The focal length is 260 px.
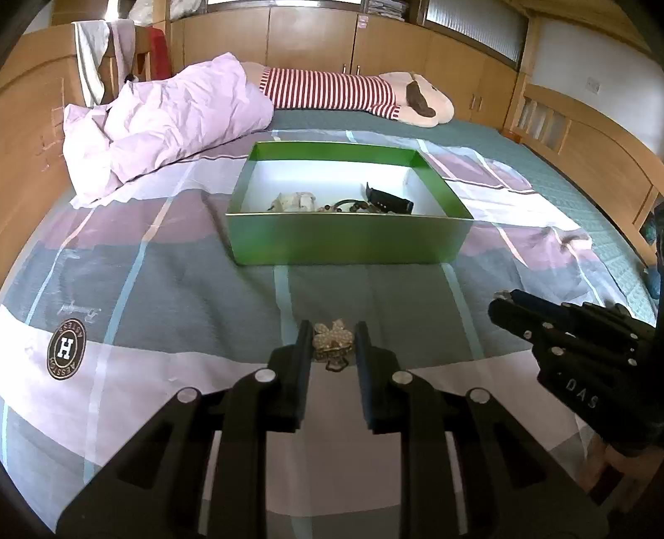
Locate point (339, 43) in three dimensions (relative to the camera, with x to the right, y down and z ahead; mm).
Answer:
(32, -987, 797)

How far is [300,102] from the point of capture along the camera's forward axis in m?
0.781

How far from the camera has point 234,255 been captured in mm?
268

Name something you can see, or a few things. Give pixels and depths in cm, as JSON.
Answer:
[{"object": "brooch", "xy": [332, 343], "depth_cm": 11.2}]

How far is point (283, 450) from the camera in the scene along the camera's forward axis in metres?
0.158

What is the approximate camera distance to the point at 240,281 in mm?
264

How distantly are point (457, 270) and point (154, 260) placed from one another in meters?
0.387

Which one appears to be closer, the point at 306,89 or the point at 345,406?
the point at 345,406

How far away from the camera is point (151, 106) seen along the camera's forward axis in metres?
0.375

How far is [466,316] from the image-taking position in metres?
0.259

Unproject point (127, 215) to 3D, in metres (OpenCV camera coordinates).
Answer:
(-0.341, -0.088, 0.320)

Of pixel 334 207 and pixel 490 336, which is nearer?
pixel 490 336

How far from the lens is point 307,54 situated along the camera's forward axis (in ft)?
2.691

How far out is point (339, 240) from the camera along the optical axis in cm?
26.3

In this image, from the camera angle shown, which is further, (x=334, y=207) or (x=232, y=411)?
(x=334, y=207)

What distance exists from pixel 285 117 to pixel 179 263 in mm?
650

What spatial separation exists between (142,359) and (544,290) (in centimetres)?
50.3

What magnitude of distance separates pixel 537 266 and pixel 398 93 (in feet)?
2.675
